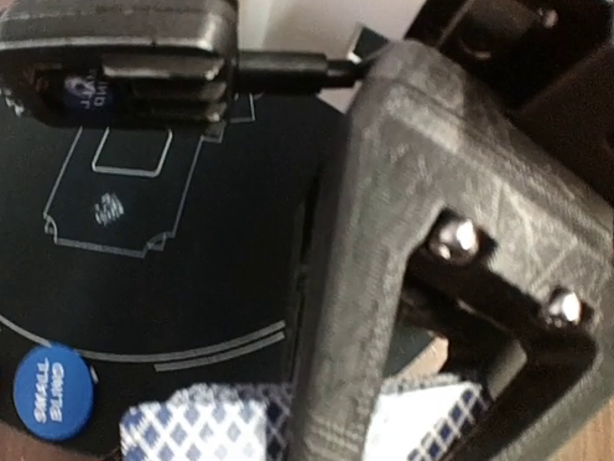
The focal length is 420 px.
Between the surface at (166, 16) and the surface at (66, 229), the object deeper in the scene is the surface at (66, 229).
Measured point to point, the surface at (66, 229) and the surface at (180, 73) are 0.189 m apart.
Along the camera's viewing axis, the surface at (414, 74) is 0.053 m out.
